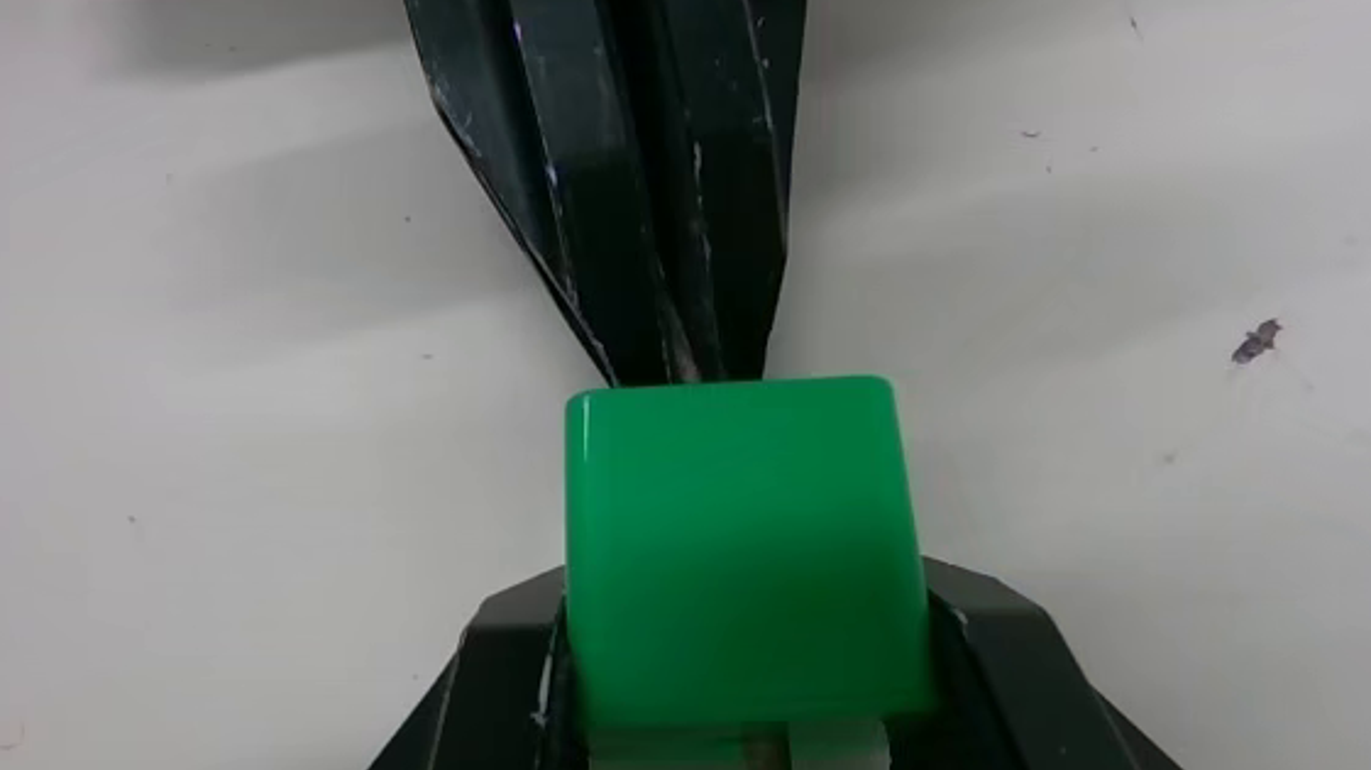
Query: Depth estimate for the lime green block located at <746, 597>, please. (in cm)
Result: 7.3 cm
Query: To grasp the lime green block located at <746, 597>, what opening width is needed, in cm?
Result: 2.7 cm
